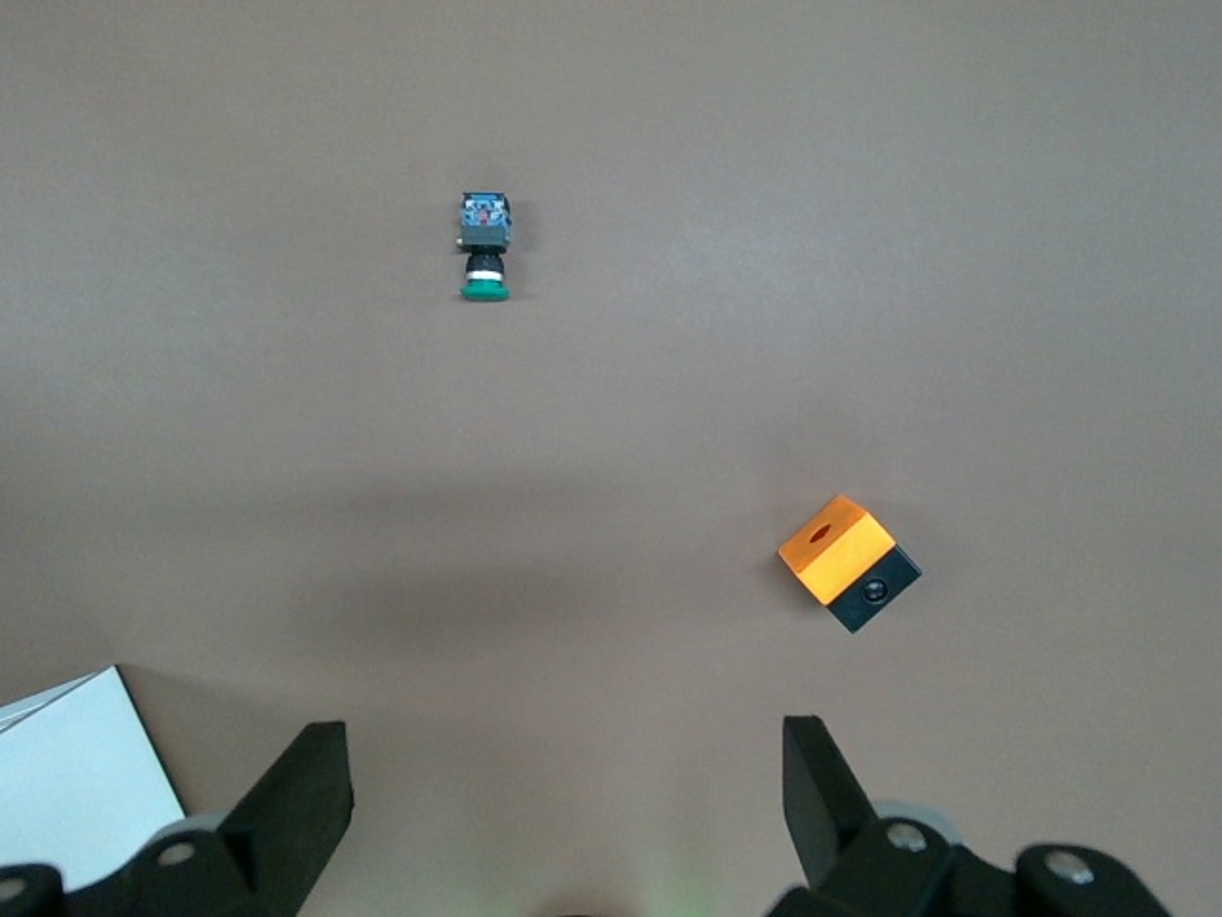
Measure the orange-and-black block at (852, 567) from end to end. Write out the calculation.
Physical size ≈ 8.7 cm
Edge pixels: (812, 520), (886, 605)
Size in the image = √((886 - 812)² + (605 - 520)²) = 113 px
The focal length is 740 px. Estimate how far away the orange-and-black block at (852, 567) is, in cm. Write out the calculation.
Depth = focal length × physical size / size in the image = 740 × 8.7 / 113 = 57.0 cm
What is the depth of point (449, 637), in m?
0.644
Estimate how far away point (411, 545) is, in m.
0.632
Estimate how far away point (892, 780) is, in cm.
66.1
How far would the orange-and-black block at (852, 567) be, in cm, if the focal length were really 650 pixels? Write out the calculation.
Depth = focal length × physical size / size in the image = 650 × 8.7 / 113 = 50.0 cm
